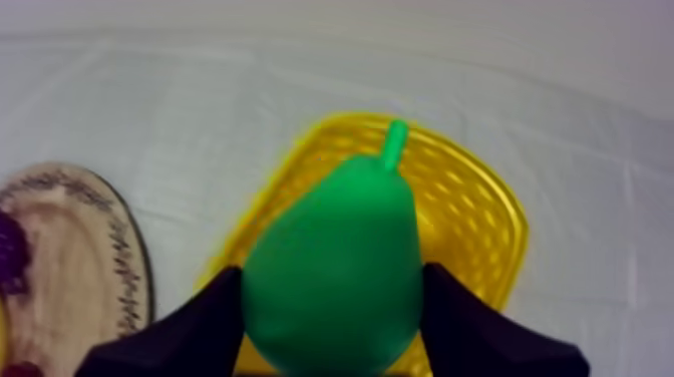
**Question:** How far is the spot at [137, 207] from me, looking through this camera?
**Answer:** approximately 13.3 in

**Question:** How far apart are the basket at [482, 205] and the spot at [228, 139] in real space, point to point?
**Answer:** approximately 9.6 in

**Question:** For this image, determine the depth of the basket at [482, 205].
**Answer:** approximately 11.5 in

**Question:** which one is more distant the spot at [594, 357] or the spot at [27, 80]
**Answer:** the spot at [27, 80]

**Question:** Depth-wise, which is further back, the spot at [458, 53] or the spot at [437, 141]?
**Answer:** the spot at [458, 53]

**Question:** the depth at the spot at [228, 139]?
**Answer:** approximately 14.5 in

